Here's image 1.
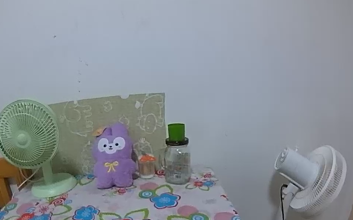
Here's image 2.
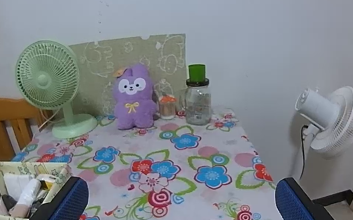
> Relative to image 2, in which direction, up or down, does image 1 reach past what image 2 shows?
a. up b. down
a.
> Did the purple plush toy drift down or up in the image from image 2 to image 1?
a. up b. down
b.
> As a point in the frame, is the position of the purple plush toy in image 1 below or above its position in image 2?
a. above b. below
b.
